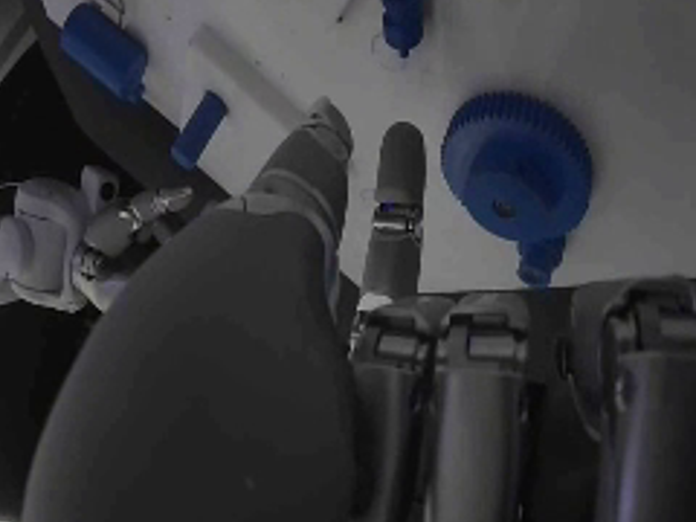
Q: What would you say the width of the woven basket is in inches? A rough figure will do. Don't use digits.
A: Can't see any woven basket.
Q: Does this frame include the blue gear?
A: Yes.
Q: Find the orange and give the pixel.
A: Not visible.
